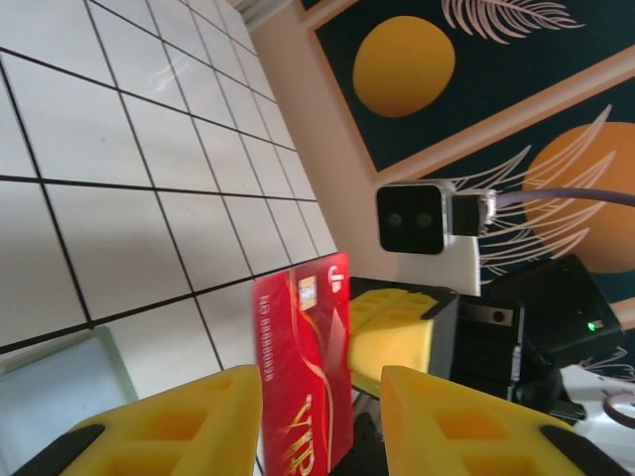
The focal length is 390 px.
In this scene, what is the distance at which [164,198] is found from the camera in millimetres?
353

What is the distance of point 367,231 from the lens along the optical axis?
2.382ft

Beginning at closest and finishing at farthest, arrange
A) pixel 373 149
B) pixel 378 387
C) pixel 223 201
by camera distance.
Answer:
1. pixel 378 387
2. pixel 223 201
3. pixel 373 149

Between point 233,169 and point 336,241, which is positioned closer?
point 233,169

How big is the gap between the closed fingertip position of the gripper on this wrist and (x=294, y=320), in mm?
38

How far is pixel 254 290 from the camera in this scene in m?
0.11

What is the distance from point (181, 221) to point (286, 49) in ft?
1.82

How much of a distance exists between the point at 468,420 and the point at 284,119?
0.76 m

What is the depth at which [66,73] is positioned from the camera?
1.013 feet

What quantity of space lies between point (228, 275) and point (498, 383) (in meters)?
0.27

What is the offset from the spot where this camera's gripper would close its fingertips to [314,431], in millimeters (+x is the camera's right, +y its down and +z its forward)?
(-2, 35, 47)

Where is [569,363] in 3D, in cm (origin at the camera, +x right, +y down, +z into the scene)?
(17.6, 8.6, 27.0)

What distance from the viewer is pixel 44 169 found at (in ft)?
0.85

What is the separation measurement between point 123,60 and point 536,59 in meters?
0.60

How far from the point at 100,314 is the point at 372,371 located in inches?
7.41

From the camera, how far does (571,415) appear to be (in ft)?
0.94

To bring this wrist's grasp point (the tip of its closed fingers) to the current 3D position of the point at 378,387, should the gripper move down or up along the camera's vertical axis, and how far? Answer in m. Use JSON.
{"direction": "down", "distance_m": 0.029}

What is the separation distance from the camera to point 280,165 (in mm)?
624

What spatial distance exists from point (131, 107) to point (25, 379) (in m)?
0.26

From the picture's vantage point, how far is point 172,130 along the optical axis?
0.40 m

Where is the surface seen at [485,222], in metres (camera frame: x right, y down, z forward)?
(0.097, -0.010, 0.222)

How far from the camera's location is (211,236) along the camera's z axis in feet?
1.29

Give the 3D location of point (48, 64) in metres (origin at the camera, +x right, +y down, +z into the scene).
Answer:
(-0.204, -0.134, 0.296)

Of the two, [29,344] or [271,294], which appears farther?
[29,344]

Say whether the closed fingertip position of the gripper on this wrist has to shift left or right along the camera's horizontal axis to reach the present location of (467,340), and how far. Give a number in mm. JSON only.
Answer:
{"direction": "right", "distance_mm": 82}

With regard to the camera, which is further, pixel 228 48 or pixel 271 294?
pixel 228 48

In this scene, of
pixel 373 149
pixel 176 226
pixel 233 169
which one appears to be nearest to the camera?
pixel 176 226
